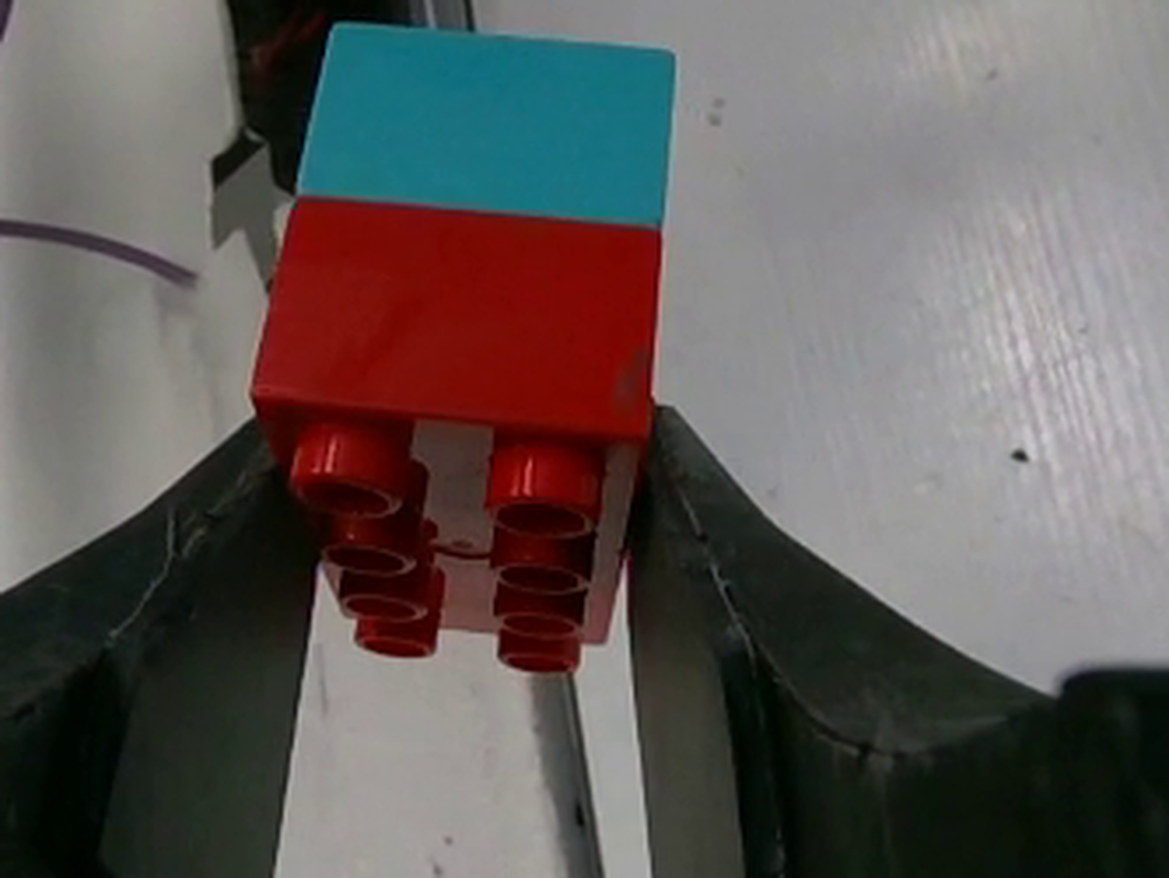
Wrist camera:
Measured along its longest side, the light blue brick at (481, 124) is about 3.1 centimetres.
From the viewpoint of this photo, the light blue brick at (481, 124) is 11.9 centimetres away.
